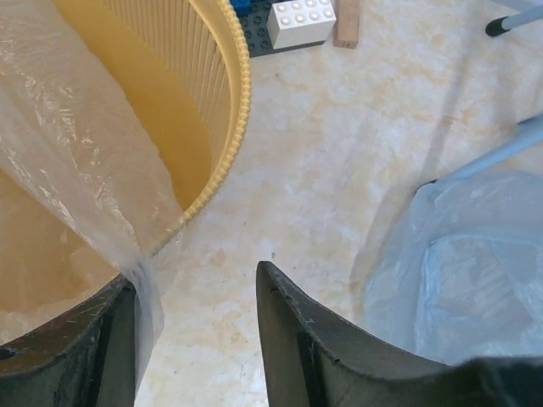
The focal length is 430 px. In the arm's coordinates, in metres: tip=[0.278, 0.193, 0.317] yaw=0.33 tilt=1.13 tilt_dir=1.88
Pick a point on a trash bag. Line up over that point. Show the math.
Trash bag: pixel (502, 280)
Spot straight below the gripper: (194, 305)
Gap right in the image ~ 0.260 m
Gap up in the image ~ 0.016 m
Image right, in the arm's axes = (cos(yaw), sin(yaw)) = (cos(0.33), sin(0.33)) = (0.946, 0.324)
Image up, in the arm's axes = (-sin(yaw), cos(yaw)) = (-0.324, 0.946)
Move = gap right * image right + gap up * image up = 0.260 * (0.946, 0.324) + 0.016 * (-0.324, 0.946) = (0.241, 0.099) m
Target = tip + move = (0.278, 0.193) + (0.241, 0.099) = (0.519, 0.292) m
Distance to move = sqrt(0.241**2 + 0.099**2) = 0.261 m
Lined up before the move (within 0.02 m)? 0.261 >= 0.02, so no
